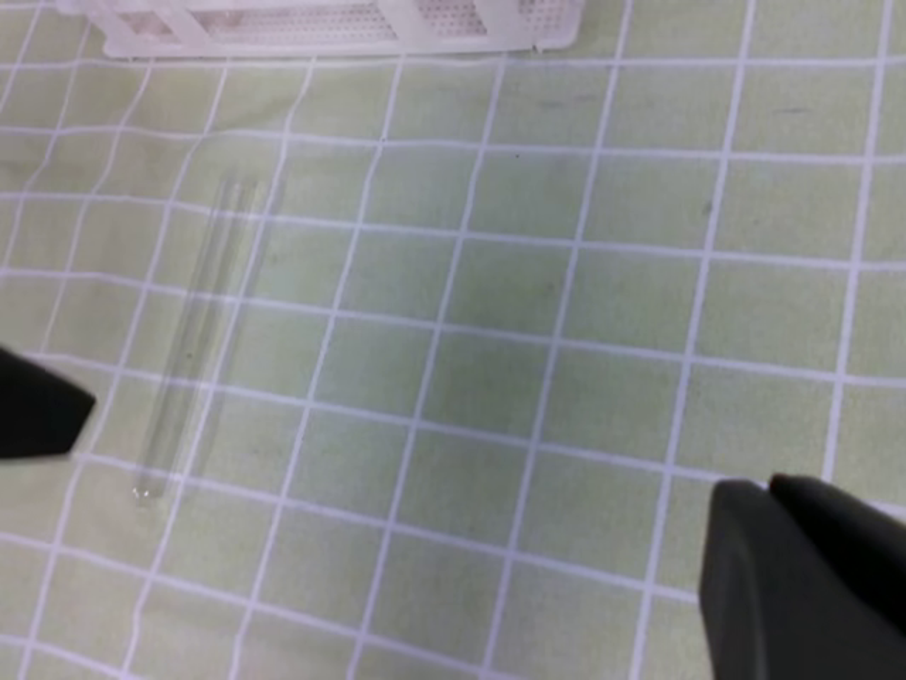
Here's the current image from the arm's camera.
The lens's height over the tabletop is 294mm.
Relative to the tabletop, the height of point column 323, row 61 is 0mm.
